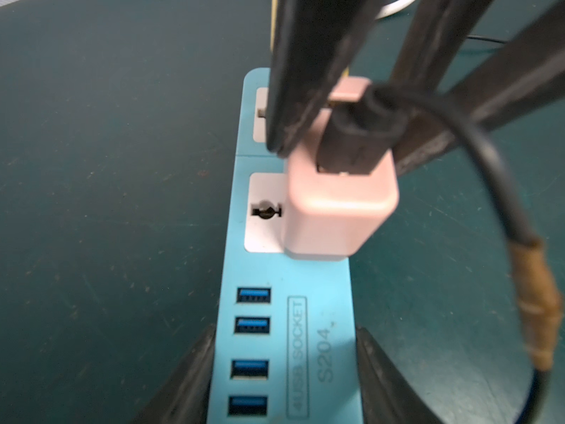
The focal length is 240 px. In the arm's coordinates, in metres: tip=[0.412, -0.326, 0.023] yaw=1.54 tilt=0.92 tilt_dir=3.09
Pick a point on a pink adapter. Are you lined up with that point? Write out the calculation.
Pink adapter: pixel (339, 206)
Where the gripper would land if lowered straight down: (286, 341)
Error right in the image ~ 0.012 m
Error up in the image ~ 0.030 m
Image right, in the arm's axes = (cos(yaw), sin(yaw)) = (cos(1.54), sin(1.54)) = (0.031, 1.000)
Image up, in the arm's axes = (-sin(yaw), cos(yaw)) = (-1.000, 0.031)
Move = error right * image right + error up * image up = 0.012 * (0.031, 1.000) + 0.030 * (-1.000, 0.031) = (-0.030, 0.013) m
Goal = tip + move = (0.412, -0.326) + (-0.030, 0.013) = (0.382, -0.313) m
Distance to move = sqrt((-0.030)**2 + 0.013**2) = 0.033 m
Lined up (within 0.02 m)? 0.033 >= 0.02, so no
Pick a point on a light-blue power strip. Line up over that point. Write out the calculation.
Light-blue power strip: pixel (281, 331)
Where the gripper would land if lowered straight down: (286, 341)
Error right in the image ~ -0.002 m
Error up in the image ~ 0.003 m
Image right, in the arm's axes = (cos(yaw), sin(yaw)) = (cos(1.54), sin(1.54)) = (0.031, 1.000)
Image up, in the arm's axes = (-sin(yaw), cos(yaw)) = (-1.000, 0.031)
Move = error right * image right + error up * image up = -0.002 * (0.031, 1.000) + 0.003 * (-1.000, 0.031) = (-0.003, -0.002) m
Goal = tip + move = (0.412, -0.326) + (-0.003, -0.002) = (0.409, -0.328) m
Distance to move = sqrt((-0.003)**2 + (-0.002)**2) = 0.004 m
Lined up before moving (within 0.02 m)? 0.004 < 0.02, so yes
